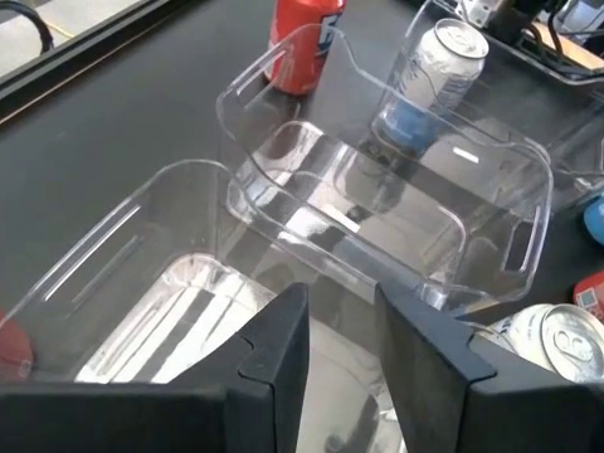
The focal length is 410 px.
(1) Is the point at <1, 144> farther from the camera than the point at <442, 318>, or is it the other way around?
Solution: The point at <1, 144>.
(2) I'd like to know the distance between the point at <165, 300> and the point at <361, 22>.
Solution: Approx. 471 millimetres.
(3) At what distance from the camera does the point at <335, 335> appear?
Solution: Approx. 327 millimetres.
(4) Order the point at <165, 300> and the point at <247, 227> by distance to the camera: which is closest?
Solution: The point at <165, 300>.
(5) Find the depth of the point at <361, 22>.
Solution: Approx. 572 millimetres.
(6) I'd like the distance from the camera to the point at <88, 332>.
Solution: Approx. 287 millimetres.
